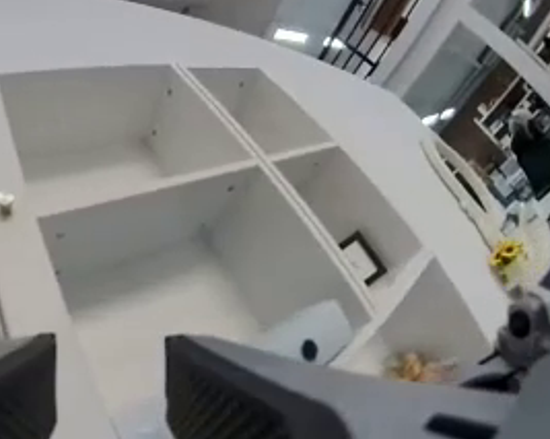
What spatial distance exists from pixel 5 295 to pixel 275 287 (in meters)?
0.485

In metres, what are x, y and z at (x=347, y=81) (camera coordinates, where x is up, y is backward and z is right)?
(0.889, -2.119, 0.527)

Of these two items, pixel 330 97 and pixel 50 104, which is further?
pixel 330 97

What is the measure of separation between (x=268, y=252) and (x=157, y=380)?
1.001 ft

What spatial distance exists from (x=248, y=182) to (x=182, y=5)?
594.8 centimetres

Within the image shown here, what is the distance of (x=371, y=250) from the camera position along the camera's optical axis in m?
0.794

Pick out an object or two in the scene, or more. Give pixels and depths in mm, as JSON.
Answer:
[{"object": "small round knob", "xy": [5, 200], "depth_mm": 233}]

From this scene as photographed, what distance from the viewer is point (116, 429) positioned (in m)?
0.231

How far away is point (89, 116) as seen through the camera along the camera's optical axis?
0.574 meters

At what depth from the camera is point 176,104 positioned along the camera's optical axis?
2.178 feet

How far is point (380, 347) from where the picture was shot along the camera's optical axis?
859 millimetres

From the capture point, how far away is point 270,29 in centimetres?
539.9

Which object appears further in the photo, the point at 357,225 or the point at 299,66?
the point at 299,66

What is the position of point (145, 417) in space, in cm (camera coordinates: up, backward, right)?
(-18.9, -25.4, -10.2)

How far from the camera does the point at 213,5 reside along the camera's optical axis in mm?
5294

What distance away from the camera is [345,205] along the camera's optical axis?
0.819 metres

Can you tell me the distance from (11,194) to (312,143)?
0.700 m

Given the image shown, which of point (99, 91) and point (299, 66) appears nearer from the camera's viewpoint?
point (99, 91)
